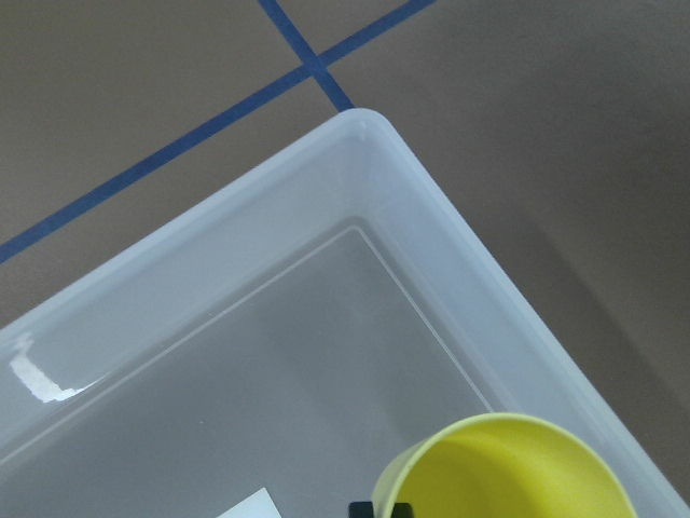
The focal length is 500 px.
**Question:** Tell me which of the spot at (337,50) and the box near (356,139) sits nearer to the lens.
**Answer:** the box near (356,139)

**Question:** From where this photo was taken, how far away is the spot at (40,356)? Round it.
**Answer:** 21 centimeters

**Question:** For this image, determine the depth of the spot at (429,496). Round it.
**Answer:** 22 centimeters

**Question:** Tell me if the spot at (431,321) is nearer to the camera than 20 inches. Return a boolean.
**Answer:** true

